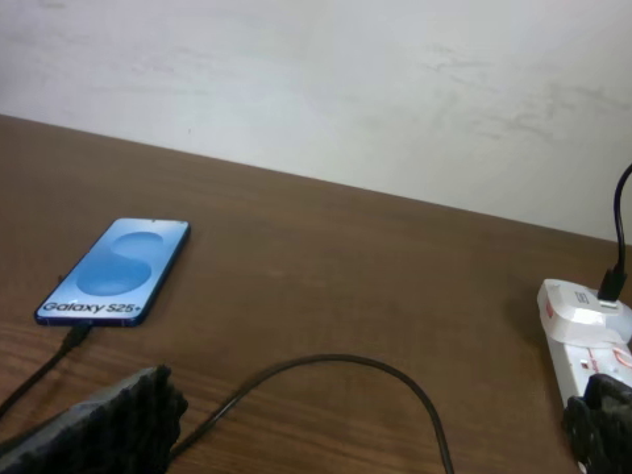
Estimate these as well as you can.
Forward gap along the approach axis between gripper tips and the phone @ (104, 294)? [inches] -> ~8.5 in.
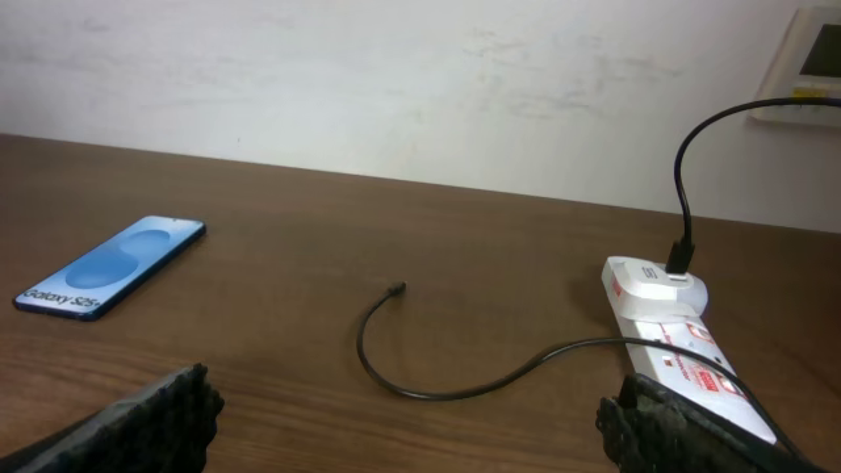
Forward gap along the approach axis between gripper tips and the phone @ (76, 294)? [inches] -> ~8.8 in.
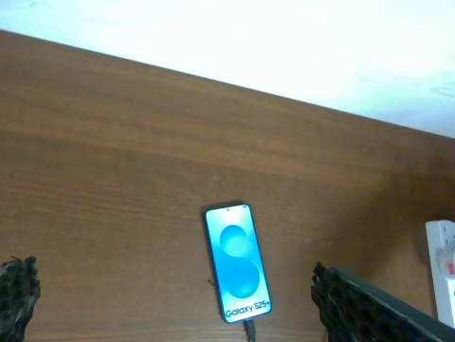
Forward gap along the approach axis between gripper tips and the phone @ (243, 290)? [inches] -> ~9.7 in.
